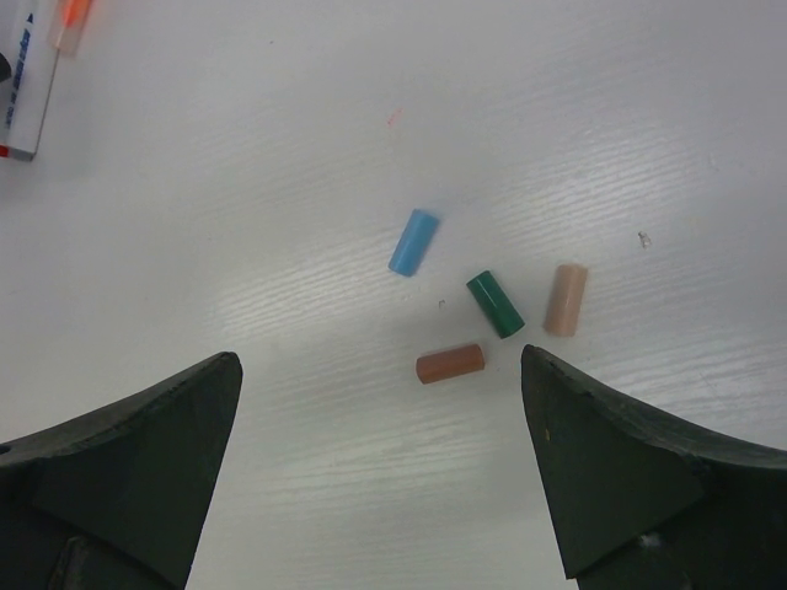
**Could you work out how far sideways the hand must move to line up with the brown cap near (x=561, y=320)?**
right: 7.7 cm

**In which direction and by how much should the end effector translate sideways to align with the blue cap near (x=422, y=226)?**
right: 1.8 cm

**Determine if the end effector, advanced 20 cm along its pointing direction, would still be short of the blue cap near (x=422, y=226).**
nope

